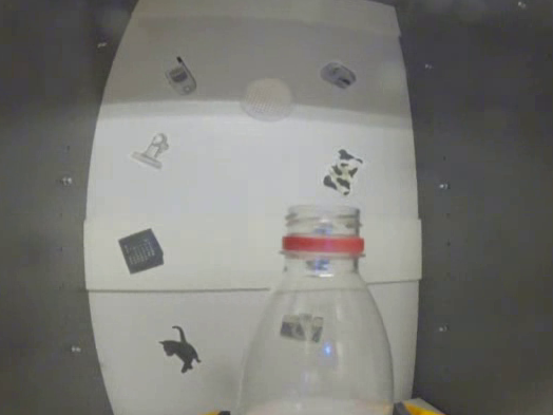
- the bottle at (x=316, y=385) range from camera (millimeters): 99
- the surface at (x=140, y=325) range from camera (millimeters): 302
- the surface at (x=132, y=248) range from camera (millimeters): 312
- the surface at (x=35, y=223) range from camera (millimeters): 207
